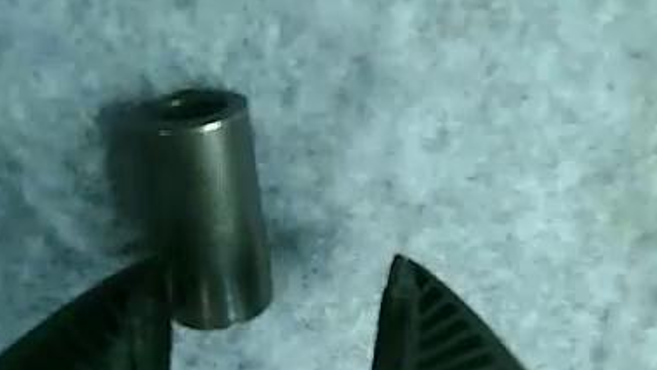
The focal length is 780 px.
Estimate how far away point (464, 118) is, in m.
0.132
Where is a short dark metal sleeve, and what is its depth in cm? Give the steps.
Position in the image: (207, 218)
Edge pixels: (190, 91), (221, 327)
Size in the image = √((221 - 190)² + (327 - 91)²) = 238 px
True size ≈ 3.7 cm
Depth = focal length · true size / size in the image = 780 · 3.7 / 238 = 12.1 cm
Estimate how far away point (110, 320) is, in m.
0.108
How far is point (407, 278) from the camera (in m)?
0.116
